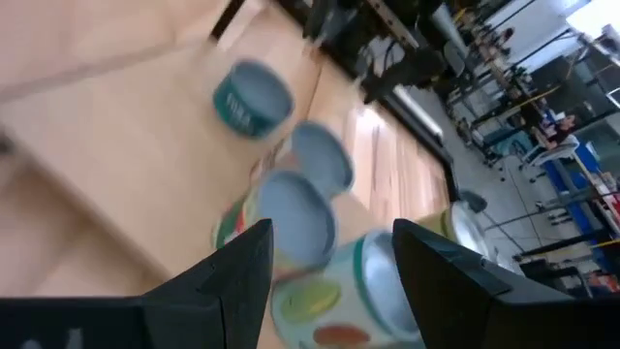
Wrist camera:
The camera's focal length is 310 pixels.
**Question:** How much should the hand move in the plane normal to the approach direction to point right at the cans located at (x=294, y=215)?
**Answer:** To line the gripper up with the cans located at (x=294, y=215) in its own frame, it should move 1.8 centimeters to the left and 2.8 centimeters down.

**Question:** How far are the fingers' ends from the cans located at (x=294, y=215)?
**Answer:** From the fingertips, the distance to the cans located at (x=294, y=215) comes to 7.2 centimeters.

